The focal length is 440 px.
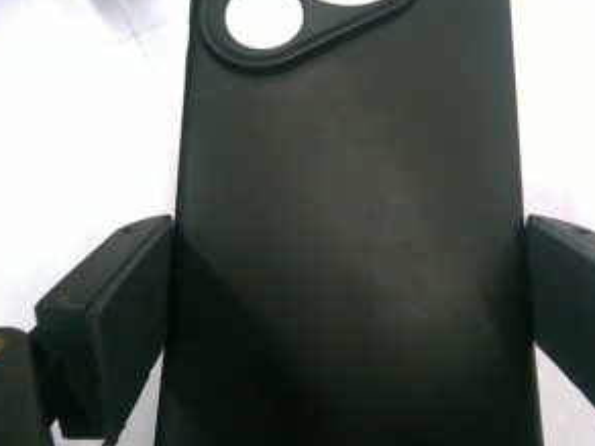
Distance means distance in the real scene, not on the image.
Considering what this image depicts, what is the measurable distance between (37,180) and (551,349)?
20.7 centimetres

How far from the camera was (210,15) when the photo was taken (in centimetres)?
8.9

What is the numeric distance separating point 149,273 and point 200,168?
2.3 cm

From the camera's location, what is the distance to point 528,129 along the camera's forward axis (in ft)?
0.602

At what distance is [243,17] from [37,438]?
0.264 feet

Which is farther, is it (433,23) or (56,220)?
(56,220)

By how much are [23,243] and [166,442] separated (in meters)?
0.145

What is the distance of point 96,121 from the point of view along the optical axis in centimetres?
20.9

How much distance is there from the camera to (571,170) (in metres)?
0.175

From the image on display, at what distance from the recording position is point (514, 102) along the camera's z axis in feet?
0.294

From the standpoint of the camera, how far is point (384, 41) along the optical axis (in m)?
0.089

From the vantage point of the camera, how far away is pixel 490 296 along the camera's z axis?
8.2cm

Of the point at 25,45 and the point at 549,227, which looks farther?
the point at 25,45

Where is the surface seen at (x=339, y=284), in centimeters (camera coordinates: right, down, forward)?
(0.8, 1.1, 8.2)

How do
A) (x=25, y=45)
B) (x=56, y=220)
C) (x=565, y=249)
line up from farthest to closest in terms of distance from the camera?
1. (x=25, y=45)
2. (x=56, y=220)
3. (x=565, y=249)

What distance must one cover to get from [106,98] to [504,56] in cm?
18.4

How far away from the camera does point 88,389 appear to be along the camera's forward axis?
2.32 inches

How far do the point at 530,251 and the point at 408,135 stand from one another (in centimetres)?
3.2

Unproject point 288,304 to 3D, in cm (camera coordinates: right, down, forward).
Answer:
(-0.2, 1.5, 8.2)

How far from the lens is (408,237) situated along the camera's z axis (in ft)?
0.272

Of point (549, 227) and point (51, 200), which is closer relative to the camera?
point (549, 227)

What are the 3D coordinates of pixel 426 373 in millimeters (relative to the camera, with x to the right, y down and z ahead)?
(23, 27, 79)

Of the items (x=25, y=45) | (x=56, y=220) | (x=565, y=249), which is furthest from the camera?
(x=25, y=45)
